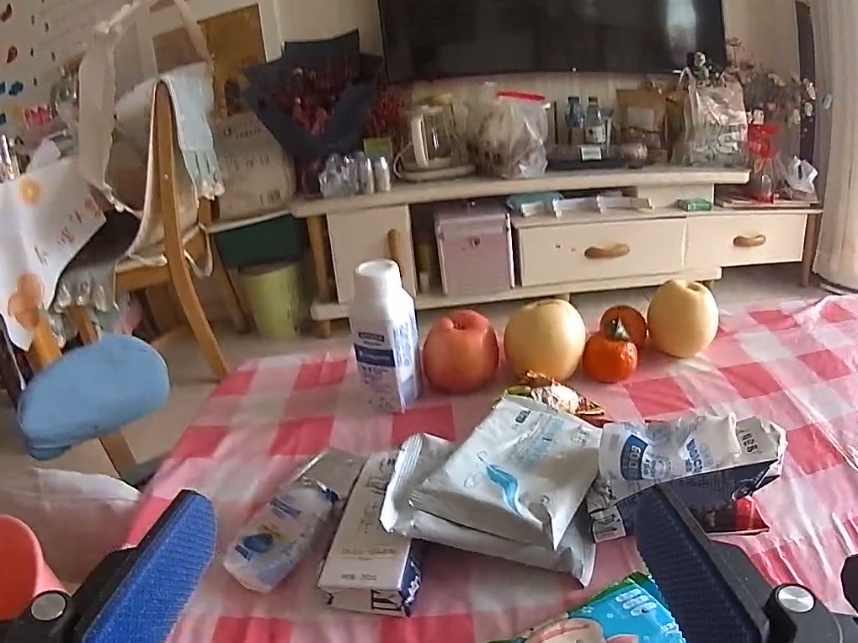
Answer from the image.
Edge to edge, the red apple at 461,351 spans 7.3 cm.
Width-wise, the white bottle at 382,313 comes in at 5.7 cm.
